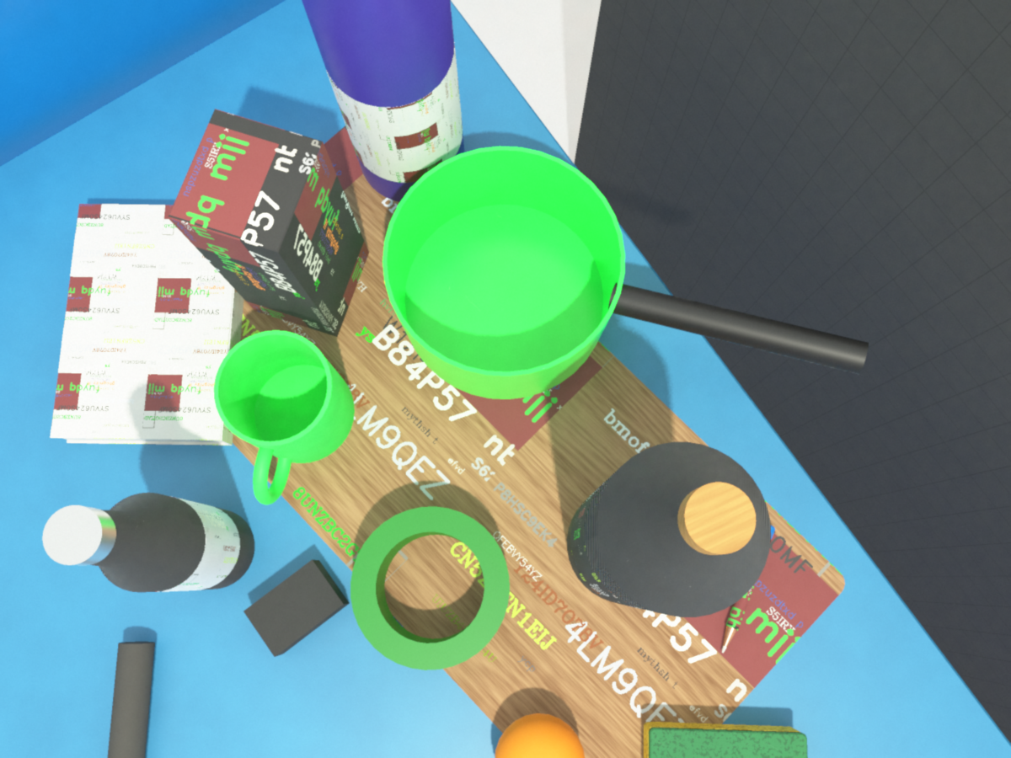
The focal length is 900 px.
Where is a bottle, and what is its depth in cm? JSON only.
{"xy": [672, 532], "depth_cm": 40.4}
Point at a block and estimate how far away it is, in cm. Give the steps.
Pixel: (296, 607)
Endpoints: (260, 635), (333, 579)
Size in the image = sqrt((333 - 260)^2 + (635 - 579)^2) = 92 px
True size ≈ 6.4 cm
Depth = focal length * true size / size in the image = 900 * 6.4 / 92 = 62.6 cm
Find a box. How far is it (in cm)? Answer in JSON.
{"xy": [273, 221], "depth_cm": 53.4}
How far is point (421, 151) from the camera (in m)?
0.658
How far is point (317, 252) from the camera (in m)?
0.601
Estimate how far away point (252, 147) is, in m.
0.544
